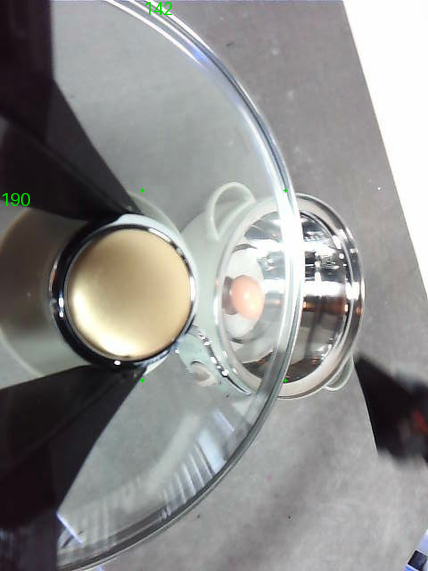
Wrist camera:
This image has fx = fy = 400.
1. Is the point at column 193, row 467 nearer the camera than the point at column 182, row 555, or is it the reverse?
point at column 193, row 467
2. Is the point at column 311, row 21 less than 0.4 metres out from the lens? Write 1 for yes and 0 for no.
0
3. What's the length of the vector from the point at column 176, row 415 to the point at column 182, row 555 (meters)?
0.196
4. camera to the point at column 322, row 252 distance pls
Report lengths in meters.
0.527
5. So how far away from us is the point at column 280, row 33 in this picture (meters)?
0.613
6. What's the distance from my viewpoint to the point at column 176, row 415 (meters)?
0.527
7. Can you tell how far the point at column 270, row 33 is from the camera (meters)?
0.602
